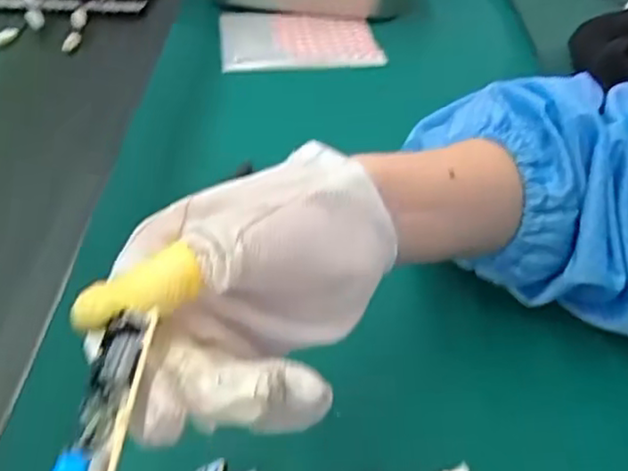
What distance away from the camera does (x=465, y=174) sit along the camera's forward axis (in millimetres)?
327

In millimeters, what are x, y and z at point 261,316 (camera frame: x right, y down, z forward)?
(-20, 28, 250)

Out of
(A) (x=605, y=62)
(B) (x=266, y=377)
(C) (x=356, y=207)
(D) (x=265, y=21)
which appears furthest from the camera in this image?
(D) (x=265, y=21)

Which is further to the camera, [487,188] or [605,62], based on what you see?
[605,62]

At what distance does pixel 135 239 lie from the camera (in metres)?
0.237

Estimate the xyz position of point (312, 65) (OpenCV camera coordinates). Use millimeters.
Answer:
(-2, -161, 606)

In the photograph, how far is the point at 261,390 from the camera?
198mm

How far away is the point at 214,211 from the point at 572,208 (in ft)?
0.707

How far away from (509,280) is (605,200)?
0.224 ft

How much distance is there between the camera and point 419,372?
1.373 feet

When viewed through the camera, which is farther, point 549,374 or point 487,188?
point 549,374

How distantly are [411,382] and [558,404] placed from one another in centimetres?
8.2

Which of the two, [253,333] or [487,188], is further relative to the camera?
[487,188]

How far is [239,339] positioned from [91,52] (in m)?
0.481

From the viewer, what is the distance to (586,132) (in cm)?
35.0

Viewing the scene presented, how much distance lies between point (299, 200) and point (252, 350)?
0.057 meters

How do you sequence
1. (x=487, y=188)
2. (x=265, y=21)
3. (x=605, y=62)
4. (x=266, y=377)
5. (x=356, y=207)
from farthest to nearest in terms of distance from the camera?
(x=265, y=21), (x=605, y=62), (x=487, y=188), (x=356, y=207), (x=266, y=377)

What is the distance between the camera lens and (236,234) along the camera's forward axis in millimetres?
223

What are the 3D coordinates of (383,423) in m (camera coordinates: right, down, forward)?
(0.040, 0.107, 0.418)

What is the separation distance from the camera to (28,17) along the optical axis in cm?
64.8

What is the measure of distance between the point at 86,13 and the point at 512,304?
0.503 m

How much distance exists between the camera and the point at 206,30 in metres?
0.632

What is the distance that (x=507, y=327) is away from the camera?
41.6 cm
